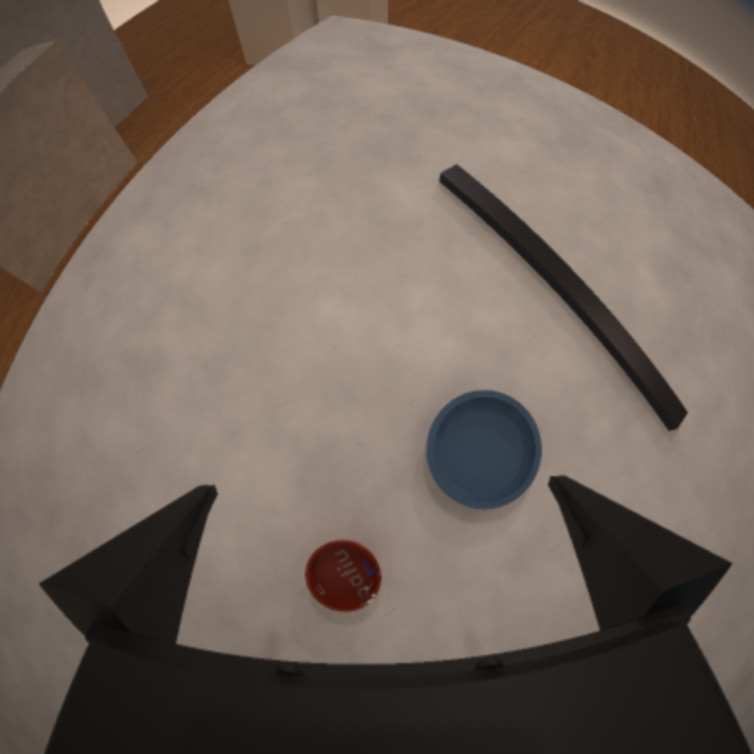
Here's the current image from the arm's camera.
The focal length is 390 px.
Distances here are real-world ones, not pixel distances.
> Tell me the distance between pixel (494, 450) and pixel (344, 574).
12 cm.
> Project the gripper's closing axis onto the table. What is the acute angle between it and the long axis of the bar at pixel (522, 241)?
52°.
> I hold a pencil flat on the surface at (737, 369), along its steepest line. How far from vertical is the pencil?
90°.
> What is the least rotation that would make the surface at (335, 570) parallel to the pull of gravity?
90°.
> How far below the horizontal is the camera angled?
76°.
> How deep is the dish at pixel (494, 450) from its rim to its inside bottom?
1 cm.
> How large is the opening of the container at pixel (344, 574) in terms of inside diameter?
4 cm.
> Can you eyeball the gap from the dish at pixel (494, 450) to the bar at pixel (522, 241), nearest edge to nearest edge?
8 cm.
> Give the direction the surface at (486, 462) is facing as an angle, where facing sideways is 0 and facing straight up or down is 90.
90°.
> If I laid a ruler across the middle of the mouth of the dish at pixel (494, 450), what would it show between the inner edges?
6 cm.
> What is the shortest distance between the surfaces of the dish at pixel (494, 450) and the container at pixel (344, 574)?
5 cm.
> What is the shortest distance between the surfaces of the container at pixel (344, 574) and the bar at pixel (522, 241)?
21 cm.
